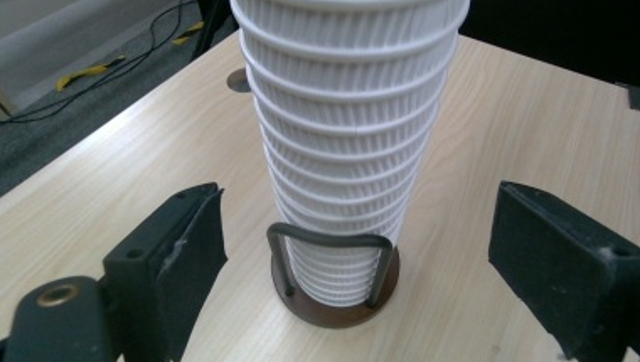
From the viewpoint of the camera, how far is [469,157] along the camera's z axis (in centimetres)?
38.9

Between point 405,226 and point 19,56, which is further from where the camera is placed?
point 19,56

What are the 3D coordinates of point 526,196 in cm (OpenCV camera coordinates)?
(4.2, 0.3, 7.5)

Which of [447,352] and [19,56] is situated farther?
[19,56]

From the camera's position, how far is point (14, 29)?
4.192 feet

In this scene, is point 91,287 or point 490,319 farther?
point 490,319

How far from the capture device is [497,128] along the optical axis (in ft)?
1.357

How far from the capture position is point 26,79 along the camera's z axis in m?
1.473

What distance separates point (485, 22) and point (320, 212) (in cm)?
61.8

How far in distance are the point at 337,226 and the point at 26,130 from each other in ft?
5.168

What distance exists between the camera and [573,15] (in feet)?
1.891

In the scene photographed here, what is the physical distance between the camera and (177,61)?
5.212ft

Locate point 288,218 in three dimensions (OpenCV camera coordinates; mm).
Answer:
(-17, 20, 197)

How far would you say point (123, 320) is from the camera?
6.6cm

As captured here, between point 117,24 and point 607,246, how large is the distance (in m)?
2.066

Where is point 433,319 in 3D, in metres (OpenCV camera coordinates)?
(0.090, 0.110, 0.289)

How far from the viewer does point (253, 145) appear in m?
0.400

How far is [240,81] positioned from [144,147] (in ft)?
0.473

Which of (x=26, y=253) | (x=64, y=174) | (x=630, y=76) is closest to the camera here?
(x=26, y=253)

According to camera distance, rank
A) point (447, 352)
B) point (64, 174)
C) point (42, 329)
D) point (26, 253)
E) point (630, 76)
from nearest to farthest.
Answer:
point (42, 329) → point (447, 352) → point (26, 253) → point (64, 174) → point (630, 76)

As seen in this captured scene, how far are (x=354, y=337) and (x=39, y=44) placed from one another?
185.7cm

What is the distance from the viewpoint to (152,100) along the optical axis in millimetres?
443

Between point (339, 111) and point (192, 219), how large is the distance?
0.063 metres
